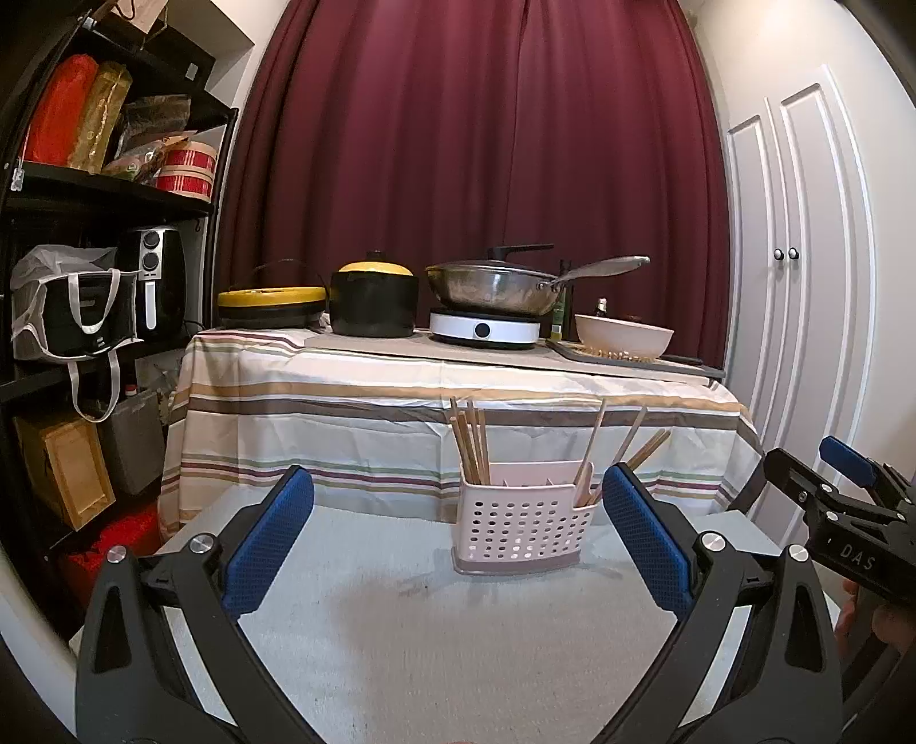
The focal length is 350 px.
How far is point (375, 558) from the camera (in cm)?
42.9
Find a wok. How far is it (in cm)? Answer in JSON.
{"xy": [494, 285], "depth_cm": 67.6}
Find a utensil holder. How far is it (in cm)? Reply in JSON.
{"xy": [520, 525], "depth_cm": 40.9}
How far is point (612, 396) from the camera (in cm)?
59.3
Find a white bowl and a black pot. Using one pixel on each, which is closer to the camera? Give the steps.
White bowl: at (605, 334), depth: about 67.4 cm
Black pot: at (373, 295), depth: about 74.7 cm
Depths: 67.4 < 74.7
Closer to the camera: white bowl
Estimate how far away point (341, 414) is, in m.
0.613
